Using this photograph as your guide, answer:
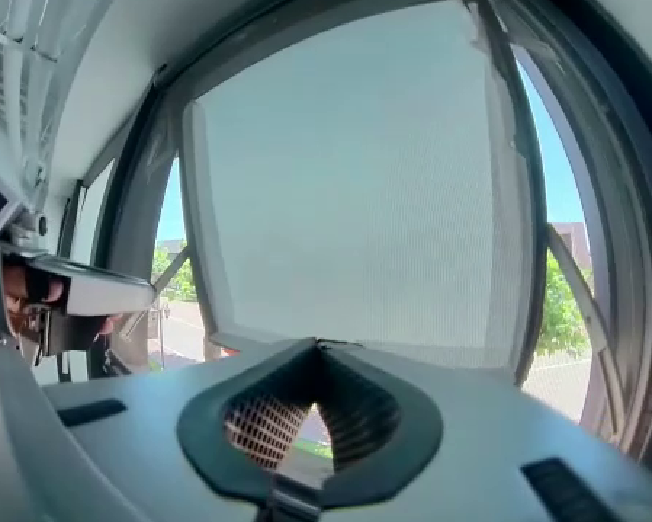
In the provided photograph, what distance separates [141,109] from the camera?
39.9cm

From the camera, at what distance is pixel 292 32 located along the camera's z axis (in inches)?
12.37

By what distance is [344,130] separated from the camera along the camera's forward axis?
0.375 m

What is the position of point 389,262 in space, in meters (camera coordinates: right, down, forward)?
(0.119, 0.004, 0.404)

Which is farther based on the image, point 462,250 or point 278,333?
point 278,333

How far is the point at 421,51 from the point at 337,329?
0.588 m

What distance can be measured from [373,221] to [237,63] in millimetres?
508

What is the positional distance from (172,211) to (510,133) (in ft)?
2.621

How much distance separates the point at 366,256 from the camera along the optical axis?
41.9cm

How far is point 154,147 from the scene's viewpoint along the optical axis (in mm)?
439

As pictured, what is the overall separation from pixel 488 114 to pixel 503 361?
1.474ft

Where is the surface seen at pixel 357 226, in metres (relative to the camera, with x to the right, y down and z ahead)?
(0.061, -0.066, 0.412)

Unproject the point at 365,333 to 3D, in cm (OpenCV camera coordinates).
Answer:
(8.3, 15.4, 45.8)

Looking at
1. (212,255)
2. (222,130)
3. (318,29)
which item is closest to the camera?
(318,29)

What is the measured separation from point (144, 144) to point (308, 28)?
495mm

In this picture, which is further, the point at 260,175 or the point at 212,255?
the point at 212,255

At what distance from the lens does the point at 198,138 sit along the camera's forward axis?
20.15 inches

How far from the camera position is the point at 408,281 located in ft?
1.306

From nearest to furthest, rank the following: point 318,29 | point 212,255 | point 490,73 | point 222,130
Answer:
point 490,73, point 318,29, point 222,130, point 212,255

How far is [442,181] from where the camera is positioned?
1.091 feet

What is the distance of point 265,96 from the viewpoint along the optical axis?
0.418m

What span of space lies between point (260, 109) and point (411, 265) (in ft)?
1.577

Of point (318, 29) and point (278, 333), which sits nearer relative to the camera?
point (318, 29)
